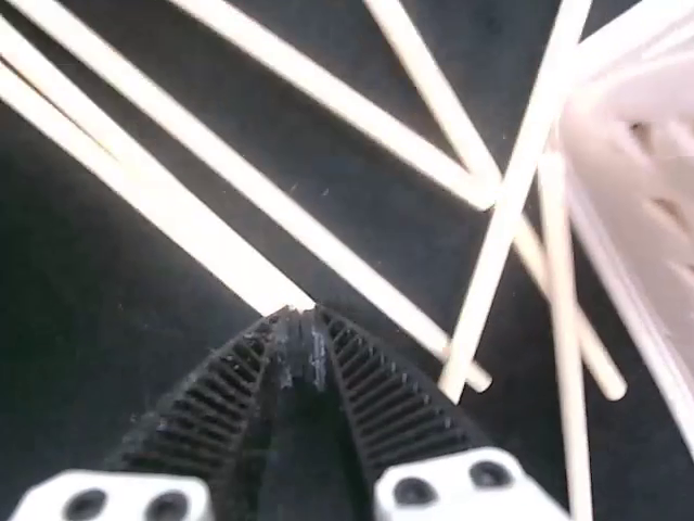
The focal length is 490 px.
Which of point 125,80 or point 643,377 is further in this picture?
point 643,377

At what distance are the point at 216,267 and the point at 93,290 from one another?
0.099 ft

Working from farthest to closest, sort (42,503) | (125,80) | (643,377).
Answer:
(643,377) > (125,80) > (42,503)

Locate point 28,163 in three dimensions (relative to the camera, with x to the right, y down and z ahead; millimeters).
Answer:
(-70, -20, 110)

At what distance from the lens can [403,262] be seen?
123mm

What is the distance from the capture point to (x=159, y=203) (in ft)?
0.377

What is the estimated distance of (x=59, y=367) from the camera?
0.125 metres

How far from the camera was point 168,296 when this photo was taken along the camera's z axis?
12.2 cm

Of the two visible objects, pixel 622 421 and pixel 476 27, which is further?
pixel 622 421

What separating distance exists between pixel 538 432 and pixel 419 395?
6.5 centimetres

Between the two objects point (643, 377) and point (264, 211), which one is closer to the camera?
point (264, 211)

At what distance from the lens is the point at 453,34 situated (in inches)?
4.30

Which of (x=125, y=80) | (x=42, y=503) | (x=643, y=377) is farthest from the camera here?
(x=643, y=377)

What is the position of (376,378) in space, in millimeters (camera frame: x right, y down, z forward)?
(7, 26, 101)

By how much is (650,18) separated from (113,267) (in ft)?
0.448

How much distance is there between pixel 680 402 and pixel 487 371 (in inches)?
2.26

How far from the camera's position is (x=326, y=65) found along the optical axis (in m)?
0.109

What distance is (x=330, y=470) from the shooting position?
5.50 inches

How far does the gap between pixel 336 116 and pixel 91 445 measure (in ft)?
0.352

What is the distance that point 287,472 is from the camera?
13.9 cm

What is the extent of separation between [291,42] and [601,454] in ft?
0.464

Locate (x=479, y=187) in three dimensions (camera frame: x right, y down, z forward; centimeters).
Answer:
(3.4, -1.6, 11.9)

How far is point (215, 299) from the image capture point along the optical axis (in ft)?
0.403
